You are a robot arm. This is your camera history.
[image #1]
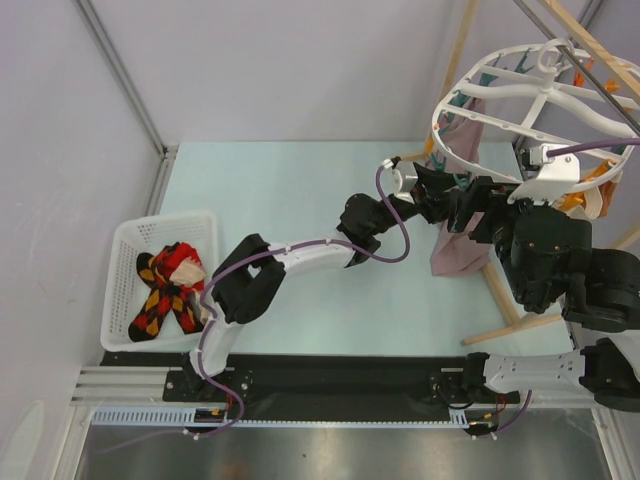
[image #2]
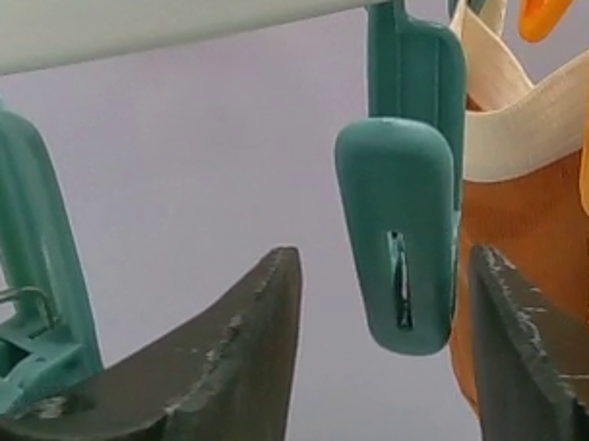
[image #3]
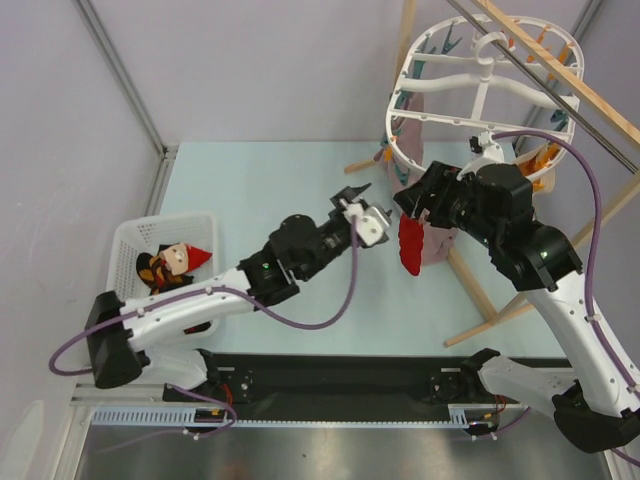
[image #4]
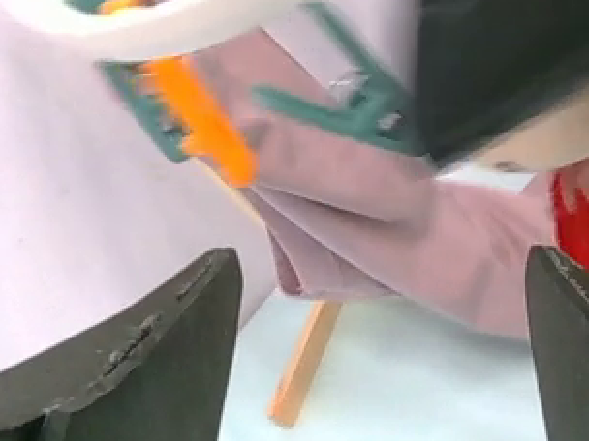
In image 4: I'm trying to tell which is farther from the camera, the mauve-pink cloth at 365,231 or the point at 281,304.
The point at 281,304.
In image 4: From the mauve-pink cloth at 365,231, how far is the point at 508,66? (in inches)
13.0 inches.
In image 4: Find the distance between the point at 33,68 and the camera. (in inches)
23.7 inches.
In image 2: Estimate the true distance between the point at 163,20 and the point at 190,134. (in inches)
17.9 inches.
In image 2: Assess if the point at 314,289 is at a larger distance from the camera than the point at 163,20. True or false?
True.
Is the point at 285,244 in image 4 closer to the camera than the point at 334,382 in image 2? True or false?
True.
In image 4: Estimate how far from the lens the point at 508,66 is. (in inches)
4.6 inches.
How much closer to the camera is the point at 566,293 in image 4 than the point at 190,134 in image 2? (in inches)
17.5 inches.
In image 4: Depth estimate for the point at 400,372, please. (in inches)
23.8 inches.
